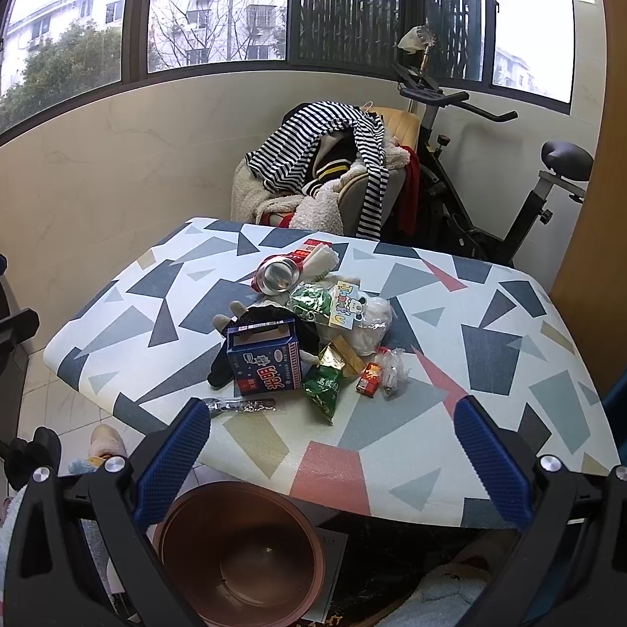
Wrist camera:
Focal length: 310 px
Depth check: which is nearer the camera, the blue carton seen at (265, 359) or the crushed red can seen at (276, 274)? blue carton
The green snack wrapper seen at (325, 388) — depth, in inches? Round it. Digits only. 14
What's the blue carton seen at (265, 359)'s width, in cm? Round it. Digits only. 8
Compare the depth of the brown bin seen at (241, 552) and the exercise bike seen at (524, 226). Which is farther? exercise bike
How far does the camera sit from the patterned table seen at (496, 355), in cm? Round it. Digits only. 43
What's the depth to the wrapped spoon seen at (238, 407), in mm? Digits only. 347
